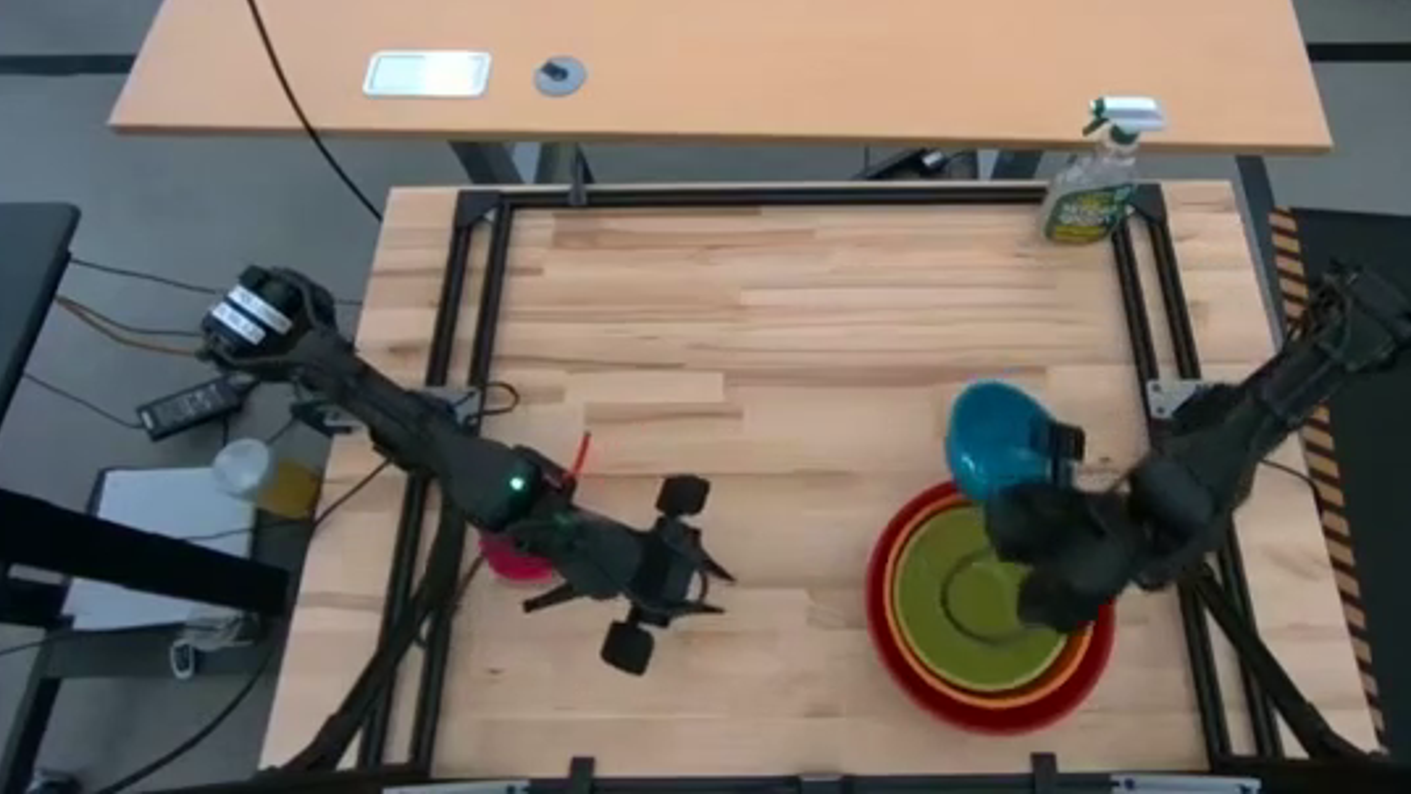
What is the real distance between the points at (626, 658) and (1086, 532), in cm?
41.2
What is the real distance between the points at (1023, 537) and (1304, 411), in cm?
23.9
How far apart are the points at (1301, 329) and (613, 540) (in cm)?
62.2
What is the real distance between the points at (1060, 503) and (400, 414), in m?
0.559
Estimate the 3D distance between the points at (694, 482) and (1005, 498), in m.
0.290
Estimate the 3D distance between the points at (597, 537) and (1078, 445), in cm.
44.0
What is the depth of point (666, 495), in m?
0.822
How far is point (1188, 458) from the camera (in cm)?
61.2
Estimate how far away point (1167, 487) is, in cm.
60.6
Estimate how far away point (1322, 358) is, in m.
0.624
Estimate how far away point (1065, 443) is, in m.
0.776
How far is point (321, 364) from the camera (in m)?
0.657
